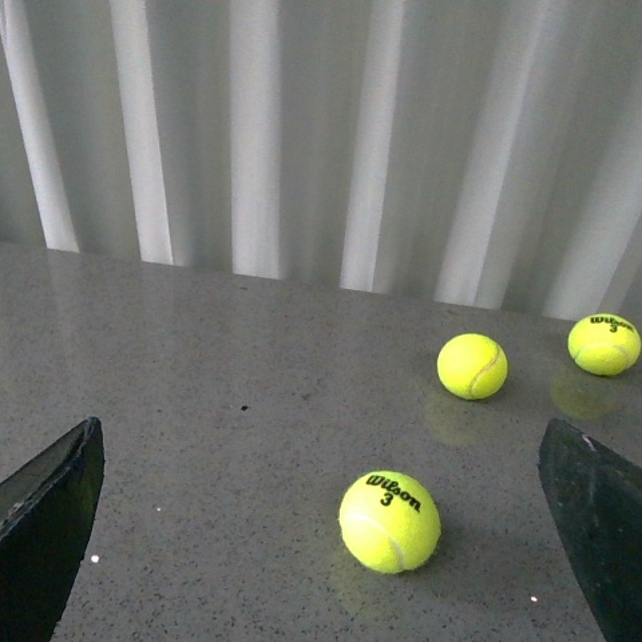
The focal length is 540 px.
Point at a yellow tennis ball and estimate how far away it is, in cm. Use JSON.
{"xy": [603, 340], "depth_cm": 58.1}
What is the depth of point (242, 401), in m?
0.534
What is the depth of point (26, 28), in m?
0.650
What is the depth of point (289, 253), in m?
0.747
